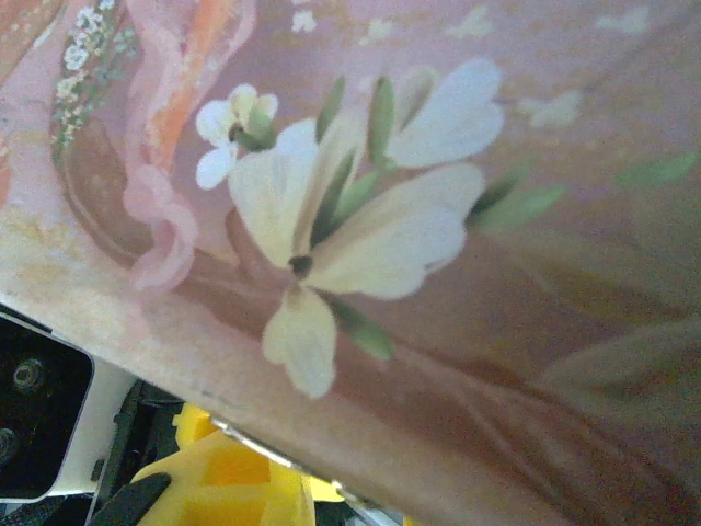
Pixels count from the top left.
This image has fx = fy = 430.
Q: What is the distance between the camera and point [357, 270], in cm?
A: 7.4 cm
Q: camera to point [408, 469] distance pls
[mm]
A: 59 mm
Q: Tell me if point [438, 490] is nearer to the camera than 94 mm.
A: yes
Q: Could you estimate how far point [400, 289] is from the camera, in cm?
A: 7.1 cm
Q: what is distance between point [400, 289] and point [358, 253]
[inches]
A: 0.4 in
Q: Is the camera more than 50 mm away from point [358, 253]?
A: yes
